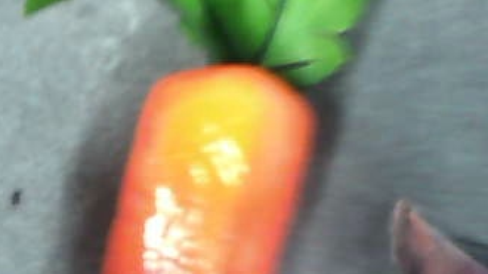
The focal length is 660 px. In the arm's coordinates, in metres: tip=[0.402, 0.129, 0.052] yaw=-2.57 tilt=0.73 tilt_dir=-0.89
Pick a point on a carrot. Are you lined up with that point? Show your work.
Carrot: at (203, 240)
Spot straight below the gripper: (168, 220)
Error right in the picture ~ 0.006 m
Error up in the picture ~ -0.004 m
Picture right, in the arm's axes = (cos(yaw), sin(yaw)) = (cos(-2.57), sin(-2.57)) = (-0.841, -0.541)
Picture up, in the arm's axes = (-sin(yaw), cos(yaw)) = (0.541, -0.841)
Move = error right * picture right + error up * picture up = 0.006 * (-0.841, -0.541) + (-0.004) * (0.541, -0.841) = (-0.007, 0.000) m
New position = tip + move = (0.402, 0.129) + (-0.007, 0.000) = (0.395, 0.129) m
Length of the move = sqrt((-0.007)**2 + 0.000**2) = 0.007 m
Lined up (within 0.02 m)? 0.007 < 0.02, so yes
